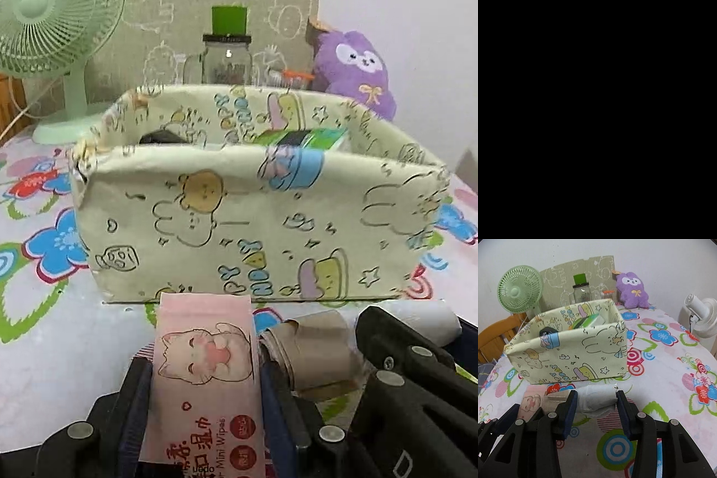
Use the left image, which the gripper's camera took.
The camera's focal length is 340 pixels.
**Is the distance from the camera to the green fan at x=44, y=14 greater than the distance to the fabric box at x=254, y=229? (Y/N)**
Y.

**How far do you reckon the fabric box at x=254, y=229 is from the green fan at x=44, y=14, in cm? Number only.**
37.6

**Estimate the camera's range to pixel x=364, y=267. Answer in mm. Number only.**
192

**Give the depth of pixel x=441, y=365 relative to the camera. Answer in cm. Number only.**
7.4

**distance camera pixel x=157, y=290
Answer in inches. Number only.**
7.4

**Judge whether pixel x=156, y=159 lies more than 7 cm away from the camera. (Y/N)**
Y.

